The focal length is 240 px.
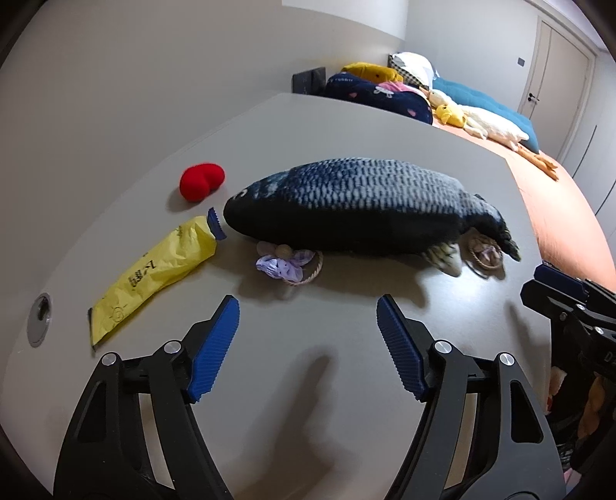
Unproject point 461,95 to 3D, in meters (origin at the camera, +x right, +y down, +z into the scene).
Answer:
(1.155, -1.142, 1.263)

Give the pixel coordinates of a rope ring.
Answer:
[289,265]

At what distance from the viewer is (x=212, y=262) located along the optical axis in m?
0.171

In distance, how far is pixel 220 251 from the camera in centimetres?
17.7

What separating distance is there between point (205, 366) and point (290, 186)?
4.63 inches

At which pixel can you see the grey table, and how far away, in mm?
(308, 385), 119 mm

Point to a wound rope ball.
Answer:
(483, 252)

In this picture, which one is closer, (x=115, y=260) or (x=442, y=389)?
(x=442, y=389)

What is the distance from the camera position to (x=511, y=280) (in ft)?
0.531

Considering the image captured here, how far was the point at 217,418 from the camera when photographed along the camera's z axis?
102 mm

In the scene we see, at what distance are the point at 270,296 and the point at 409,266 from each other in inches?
4.17

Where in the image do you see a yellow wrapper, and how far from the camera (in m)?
[154, 273], 0.136 m

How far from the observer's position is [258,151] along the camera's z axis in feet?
0.905

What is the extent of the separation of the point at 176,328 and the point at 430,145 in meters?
0.386

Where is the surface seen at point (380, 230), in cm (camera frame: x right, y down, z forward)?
(4.6, -0.9, 14.9)

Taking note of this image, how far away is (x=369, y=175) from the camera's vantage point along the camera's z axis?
150 mm

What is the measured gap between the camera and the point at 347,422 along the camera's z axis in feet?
0.342

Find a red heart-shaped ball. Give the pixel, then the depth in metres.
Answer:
[201, 181], 0.203 metres

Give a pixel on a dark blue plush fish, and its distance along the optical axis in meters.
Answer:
[362, 215], 0.146 meters

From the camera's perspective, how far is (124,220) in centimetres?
20.0

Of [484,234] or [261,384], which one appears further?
[484,234]

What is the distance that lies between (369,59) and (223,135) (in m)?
1.030

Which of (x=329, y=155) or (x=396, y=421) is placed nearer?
(x=396, y=421)
